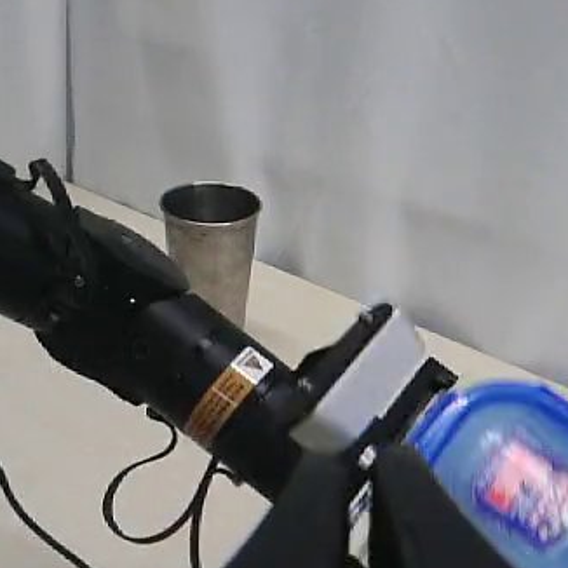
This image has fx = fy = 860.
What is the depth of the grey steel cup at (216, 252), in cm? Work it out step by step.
Real size: about 7.5 cm
Opposite edges: (167, 245), (251, 257)
Size in pixels = sqrt((251 - 167)^2 + (257 - 245)^2) = 85 px
Distance from the camera = focal length * real size / size in pixels = 860 * 7.5 / 85 = 75.9 cm
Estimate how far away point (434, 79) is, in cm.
78.7
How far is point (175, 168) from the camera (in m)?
1.013
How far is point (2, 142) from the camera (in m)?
1.023
